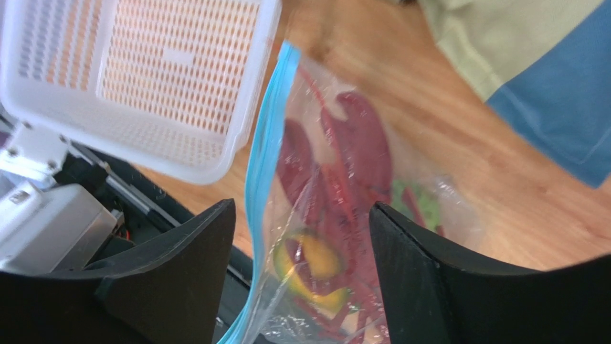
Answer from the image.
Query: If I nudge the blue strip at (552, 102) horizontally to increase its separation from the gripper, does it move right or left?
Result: Right.
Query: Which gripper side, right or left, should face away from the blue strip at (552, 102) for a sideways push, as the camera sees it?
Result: Left.
